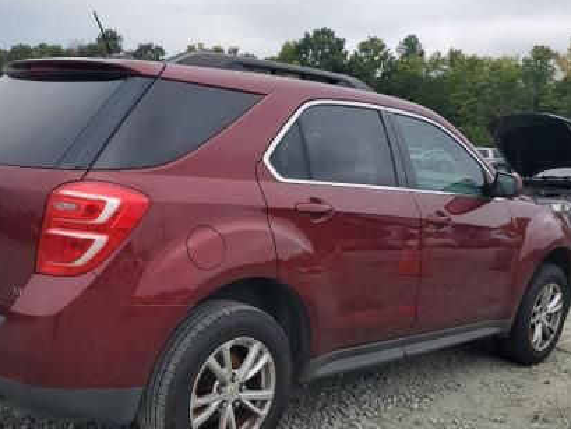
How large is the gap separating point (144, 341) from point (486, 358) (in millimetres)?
3148

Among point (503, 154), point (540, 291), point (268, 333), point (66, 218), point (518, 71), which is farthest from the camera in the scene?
point (518, 71)

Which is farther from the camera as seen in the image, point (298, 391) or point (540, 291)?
point (540, 291)

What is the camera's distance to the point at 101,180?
97.9 inches

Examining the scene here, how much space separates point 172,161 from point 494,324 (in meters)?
2.69

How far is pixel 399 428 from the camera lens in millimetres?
3610

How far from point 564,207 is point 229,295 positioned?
587 centimetres

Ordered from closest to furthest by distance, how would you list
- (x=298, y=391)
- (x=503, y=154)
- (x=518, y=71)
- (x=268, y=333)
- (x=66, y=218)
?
(x=66, y=218) < (x=268, y=333) < (x=298, y=391) < (x=503, y=154) < (x=518, y=71)

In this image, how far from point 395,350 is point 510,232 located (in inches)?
50.0

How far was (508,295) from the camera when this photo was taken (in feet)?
14.7

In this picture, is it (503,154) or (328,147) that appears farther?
(503,154)

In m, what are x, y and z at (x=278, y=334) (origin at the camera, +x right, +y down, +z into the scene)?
(-0.03, 0.53, 2.97)

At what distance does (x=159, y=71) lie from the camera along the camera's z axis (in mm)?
2844

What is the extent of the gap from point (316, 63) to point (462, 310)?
257 ft

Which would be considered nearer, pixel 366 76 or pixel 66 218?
pixel 66 218

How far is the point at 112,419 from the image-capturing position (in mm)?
2544

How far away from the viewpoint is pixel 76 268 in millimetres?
2420

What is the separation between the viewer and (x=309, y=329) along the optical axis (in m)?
3.19

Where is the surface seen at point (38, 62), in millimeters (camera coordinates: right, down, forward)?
(-1095, -673, 3004)

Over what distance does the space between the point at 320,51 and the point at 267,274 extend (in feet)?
266

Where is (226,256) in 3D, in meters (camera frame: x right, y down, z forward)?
(-0.24, 0.17, 2.73)

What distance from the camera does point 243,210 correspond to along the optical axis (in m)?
2.83

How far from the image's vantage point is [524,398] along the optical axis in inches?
165
